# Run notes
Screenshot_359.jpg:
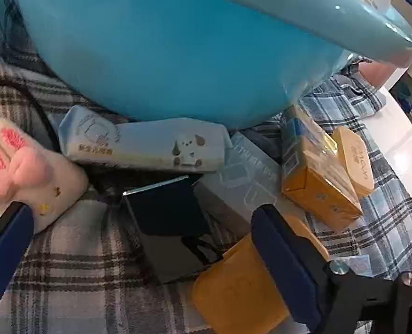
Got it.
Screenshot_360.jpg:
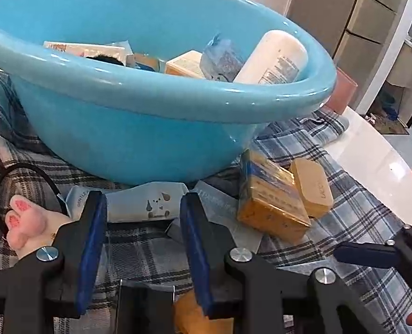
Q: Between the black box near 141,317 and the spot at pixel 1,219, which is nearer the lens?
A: the black box near 141,317
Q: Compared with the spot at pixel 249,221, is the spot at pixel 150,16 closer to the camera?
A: no
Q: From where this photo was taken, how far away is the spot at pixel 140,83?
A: 9.9 centimetres
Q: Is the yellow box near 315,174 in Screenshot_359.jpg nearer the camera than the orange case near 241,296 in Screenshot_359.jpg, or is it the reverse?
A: the orange case
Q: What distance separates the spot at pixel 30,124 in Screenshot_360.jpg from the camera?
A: 19.4 centimetres
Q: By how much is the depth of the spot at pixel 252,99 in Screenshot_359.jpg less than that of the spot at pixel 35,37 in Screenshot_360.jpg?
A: 9.4 centimetres
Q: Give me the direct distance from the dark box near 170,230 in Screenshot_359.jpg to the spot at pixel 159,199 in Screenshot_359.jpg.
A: 1.3 centimetres
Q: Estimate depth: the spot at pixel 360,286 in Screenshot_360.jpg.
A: 21.7 centimetres
